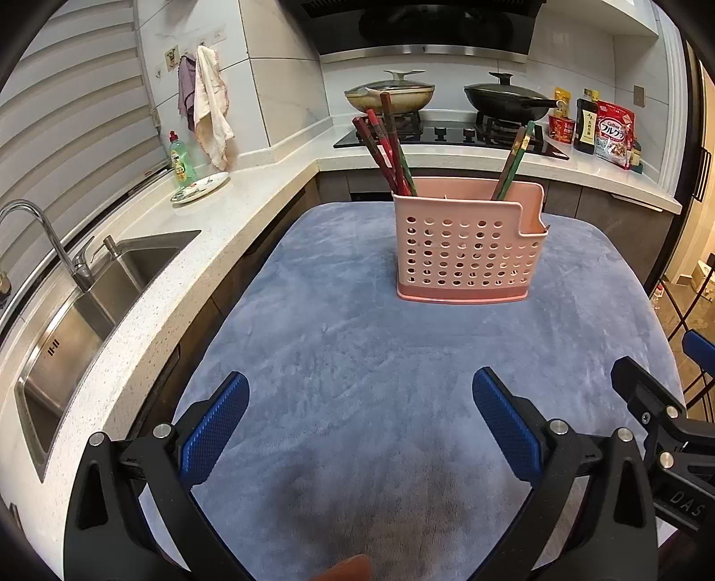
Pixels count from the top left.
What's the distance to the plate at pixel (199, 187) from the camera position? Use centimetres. The depth is 70 cm.
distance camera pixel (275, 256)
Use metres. About 0.47 m.
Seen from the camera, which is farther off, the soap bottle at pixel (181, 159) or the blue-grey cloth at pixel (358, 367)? I'd go with the soap bottle.
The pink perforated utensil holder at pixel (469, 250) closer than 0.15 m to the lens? No
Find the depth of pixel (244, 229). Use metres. Roughly 0.46 m from the viewpoint.
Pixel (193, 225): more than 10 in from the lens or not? Yes
